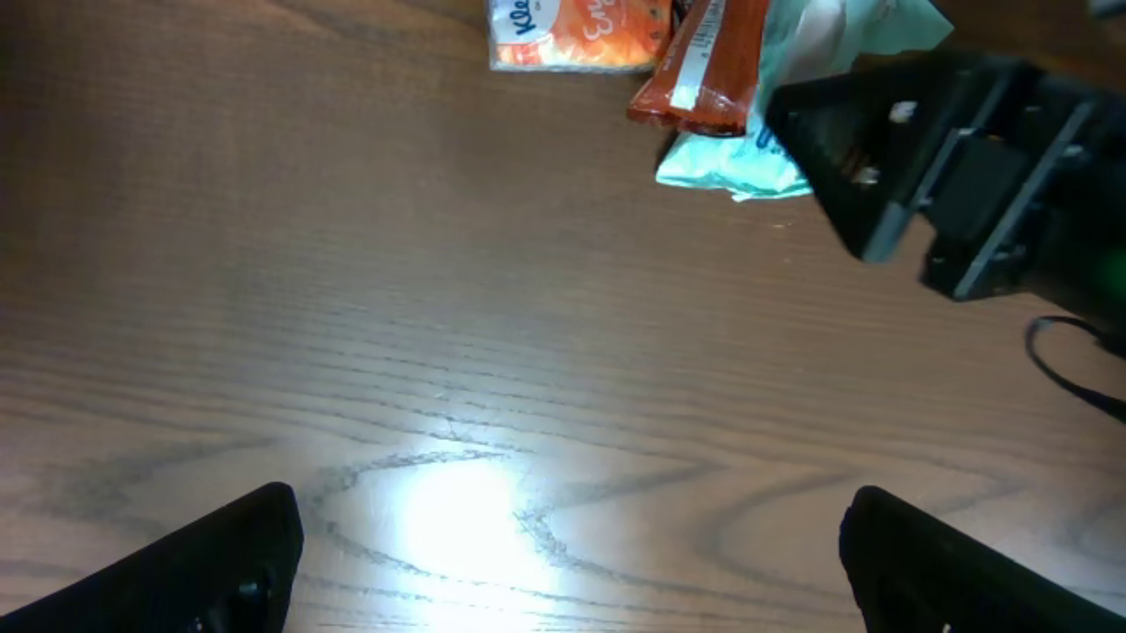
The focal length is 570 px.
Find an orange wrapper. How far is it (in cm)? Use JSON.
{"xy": [595, 36], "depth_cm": 22.2}
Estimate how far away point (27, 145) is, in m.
0.23
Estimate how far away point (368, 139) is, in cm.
24.8
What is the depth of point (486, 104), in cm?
25.2
